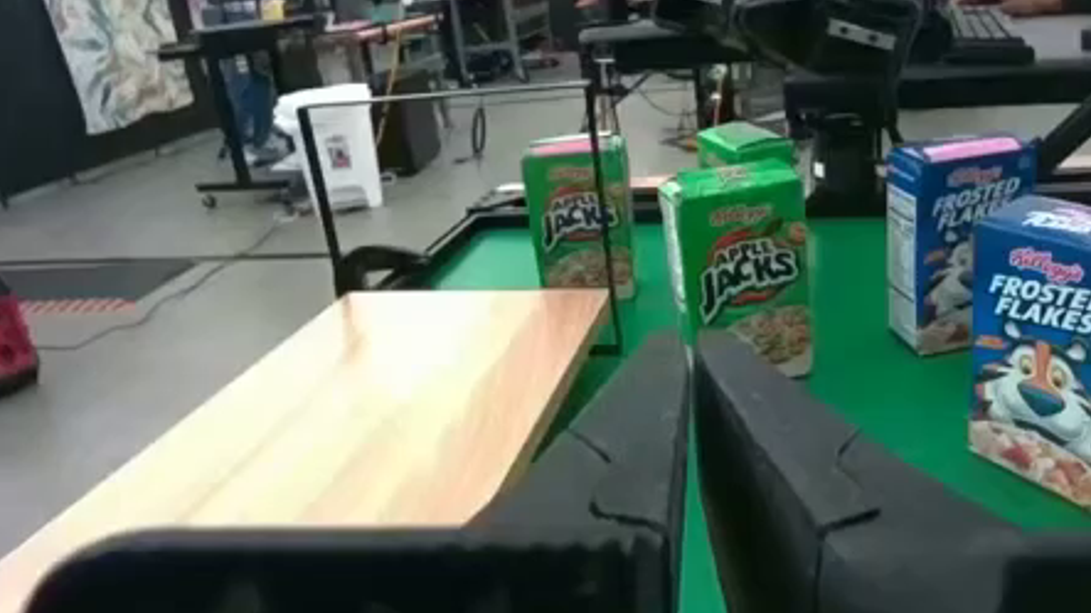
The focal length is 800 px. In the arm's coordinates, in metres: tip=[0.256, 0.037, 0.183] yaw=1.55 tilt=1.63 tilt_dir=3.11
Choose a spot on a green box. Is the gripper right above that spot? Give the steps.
Green box: at (737, 232)
Spot straight below the gripper: below the picture
Offset right in the picture ≈ 0.047 m
Offset up in the picture ≈ 0.318 m
Picture right, in the arm's axes = (cos(yaw), sin(yaw)) = (cos(1.55), sin(1.55)) = (0.021, 1.000)
Picture up, in the arm's axes = (-sin(yaw), cos(yaw)) = (-1.000, 0.021)
Move = offset right × picture right + offset up × picture up = 0.047 × (0.021, 1.000) + 0.318 × (-1.000, 0.021) = (-0.317, 0.054) m
Goal = tip + move = (0.256, 0.037) + (-0.317, 0.054) = (-0.061, 0.091) m
Length of the move = √((-0.317)² + 0.054²) = 0.322 m
Lined up (within 0.02 m)? 0.322 ≥ 0.02, so no
